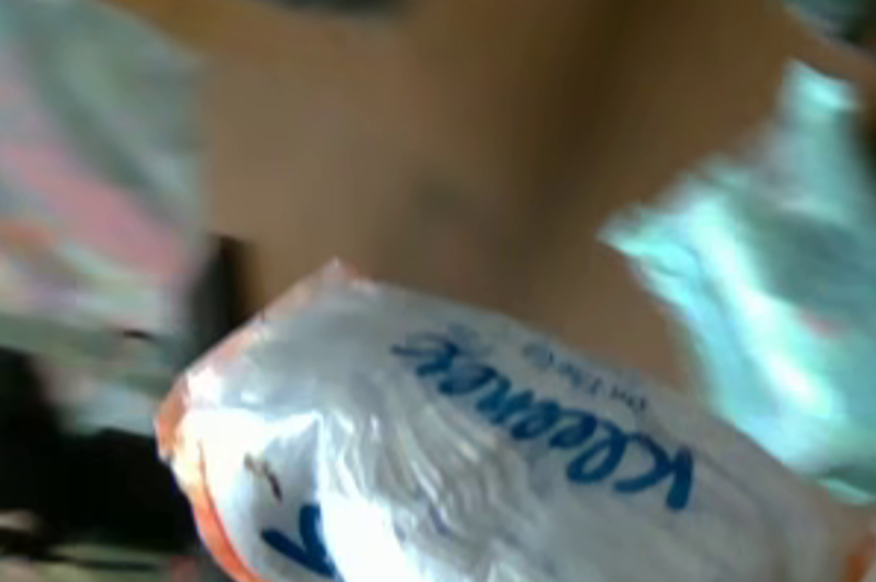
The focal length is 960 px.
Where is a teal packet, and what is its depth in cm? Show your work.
Pixel: (771, 251)
Endpoints: (728, 160), (874, 501)
Size in pixels = sqrt((874 - 728)^2 + (501 - 160)^2) = 371 px
Real size: about 10.4 cm
Distance = focal length * real size / size in pixels = 960 * 10.4 / 371 = 26.9 cm
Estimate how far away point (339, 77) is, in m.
0.593
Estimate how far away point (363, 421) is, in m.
0.087
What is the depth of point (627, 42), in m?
0.381
